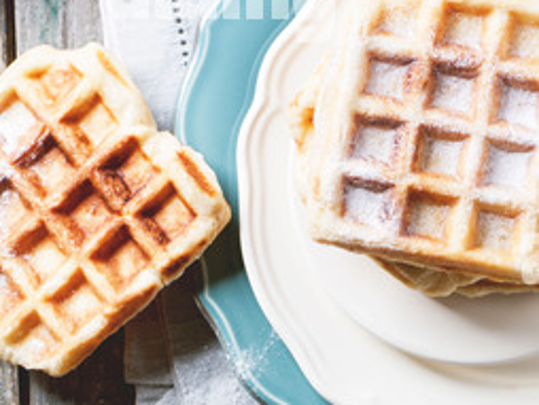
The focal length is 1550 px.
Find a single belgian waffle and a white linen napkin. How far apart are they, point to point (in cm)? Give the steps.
Single belgian waffle: at (68, 206), depth ~ 63.8 cm
White linen napkin: at (155, 49), depth ~ 66.7 cm
Gap across the image ~ 7.3 cm
Depth gap = 66.7 - 63.8 = 2.9 cm
Total distance = sqrt(gap across the image**2 + depth gap**2) = sqrt(7.3**2 + 2.9**2) = 7.9 cm
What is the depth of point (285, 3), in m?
0.643
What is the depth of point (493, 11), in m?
0.580
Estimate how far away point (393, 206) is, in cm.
57.2
